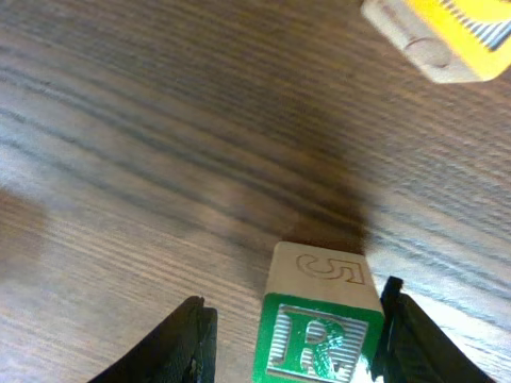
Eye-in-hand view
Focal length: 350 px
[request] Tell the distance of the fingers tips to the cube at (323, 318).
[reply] 1.9 centimeters
